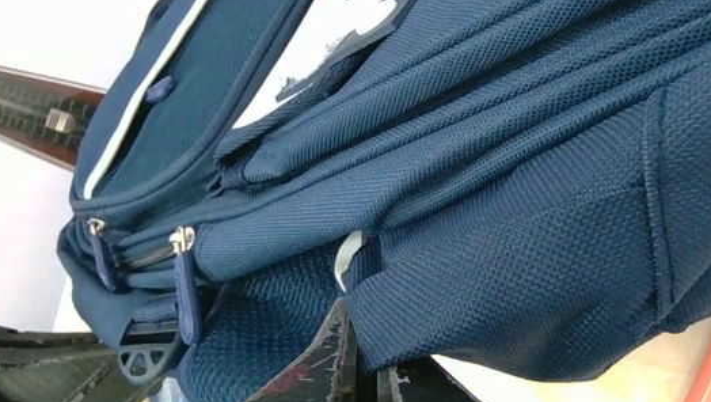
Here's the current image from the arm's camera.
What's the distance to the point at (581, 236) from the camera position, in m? 0.103 m
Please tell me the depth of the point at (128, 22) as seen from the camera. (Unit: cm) 76.7 cm
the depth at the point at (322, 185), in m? 0.163 m
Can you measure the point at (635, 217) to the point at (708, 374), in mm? 167 mm
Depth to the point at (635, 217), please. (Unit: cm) 10.2 cm
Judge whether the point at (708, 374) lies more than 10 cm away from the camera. Yes
